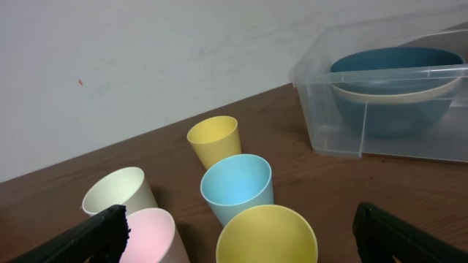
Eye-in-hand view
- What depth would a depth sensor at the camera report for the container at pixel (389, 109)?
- 29.2 cm
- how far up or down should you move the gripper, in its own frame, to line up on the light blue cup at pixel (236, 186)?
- 12.8 cm down
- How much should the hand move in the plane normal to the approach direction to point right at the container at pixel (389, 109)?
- 19.1 cm right, then 3.2 cm down
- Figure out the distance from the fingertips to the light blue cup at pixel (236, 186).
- 21.8 cm
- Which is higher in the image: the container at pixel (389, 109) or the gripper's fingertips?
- the container at pixel (389, 109)
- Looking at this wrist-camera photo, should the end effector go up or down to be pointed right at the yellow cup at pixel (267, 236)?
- down
